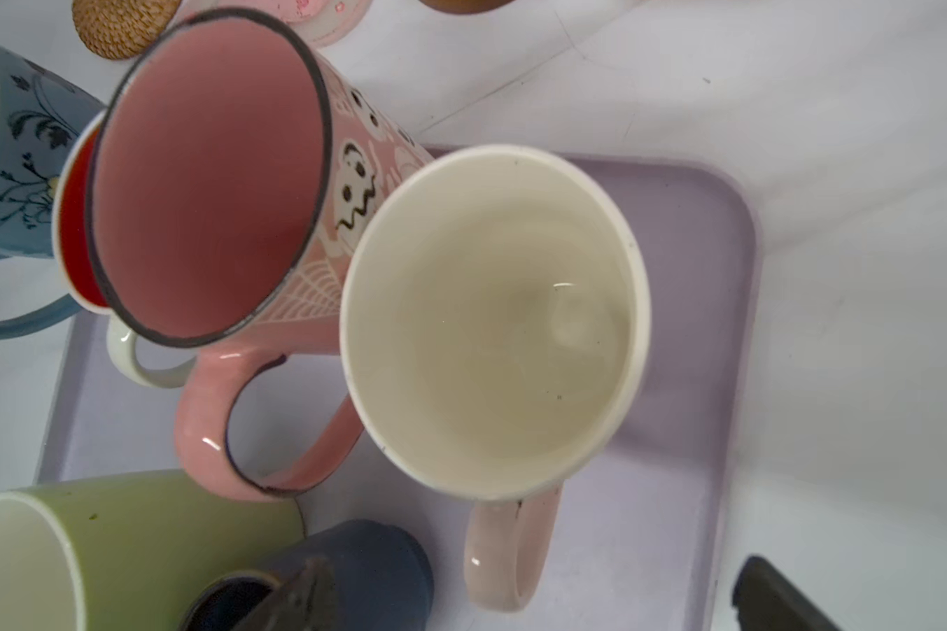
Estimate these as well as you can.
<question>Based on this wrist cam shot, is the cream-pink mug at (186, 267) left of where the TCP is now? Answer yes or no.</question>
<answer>Yes.</answer>
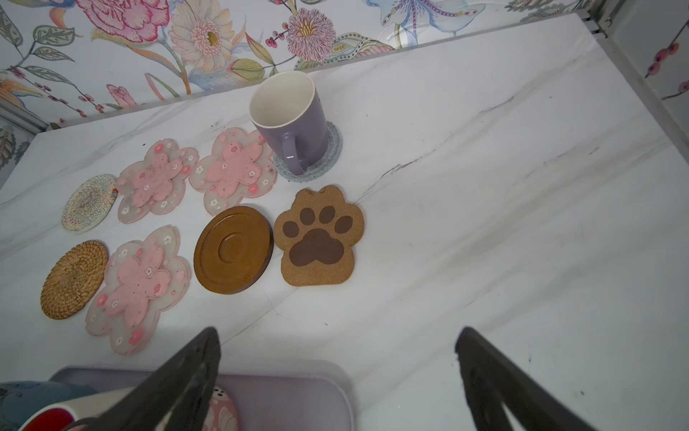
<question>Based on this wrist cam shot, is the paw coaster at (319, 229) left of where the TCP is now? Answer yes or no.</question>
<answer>Yes.</answer>
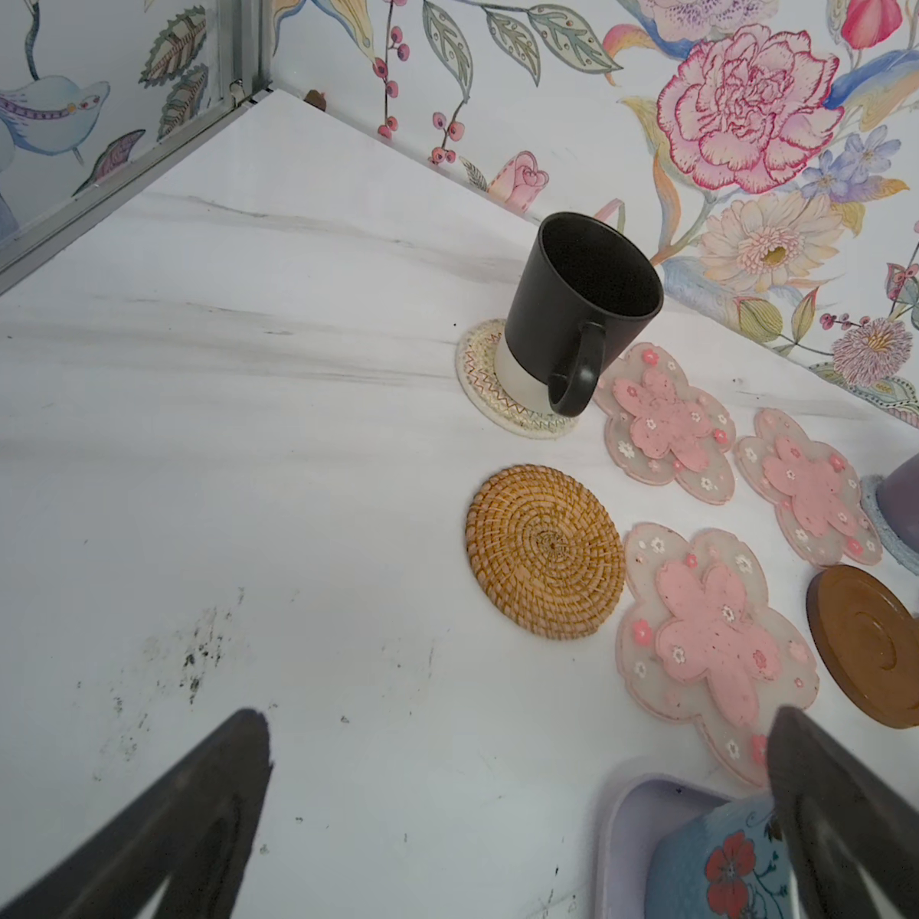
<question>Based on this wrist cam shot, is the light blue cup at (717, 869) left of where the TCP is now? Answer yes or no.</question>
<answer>No.</answer>
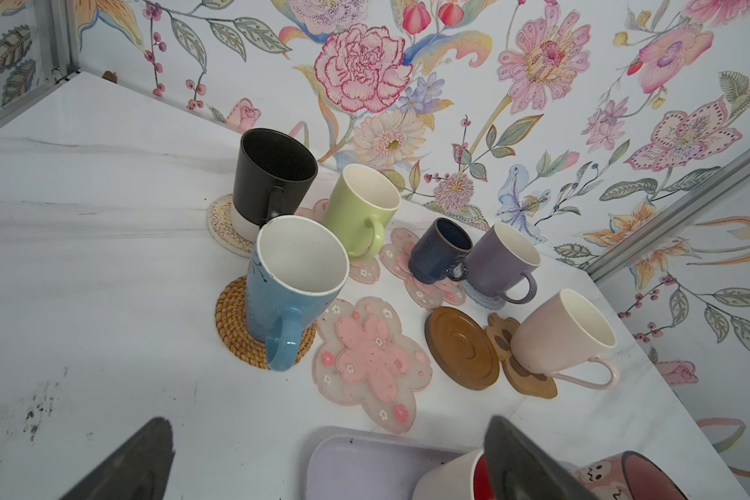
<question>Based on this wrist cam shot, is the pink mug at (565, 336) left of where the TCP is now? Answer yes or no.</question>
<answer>No.</answer>
